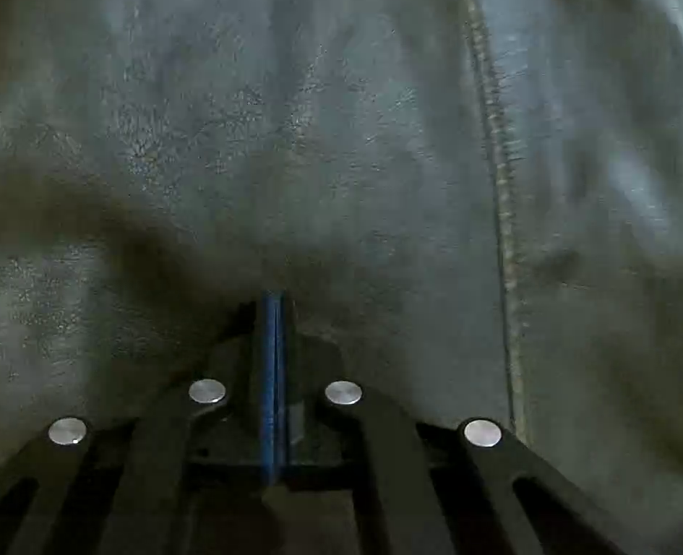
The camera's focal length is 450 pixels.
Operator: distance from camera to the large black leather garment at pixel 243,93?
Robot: 12.1 centimeters.
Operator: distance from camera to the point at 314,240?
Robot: 12.3 centimeters.
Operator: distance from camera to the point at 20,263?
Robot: 10.1 centimeters.
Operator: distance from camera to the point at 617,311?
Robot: 14.7 centimeters.
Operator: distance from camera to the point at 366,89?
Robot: 13.4 centimeters.
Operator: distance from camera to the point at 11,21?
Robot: 10.0 centimeters.
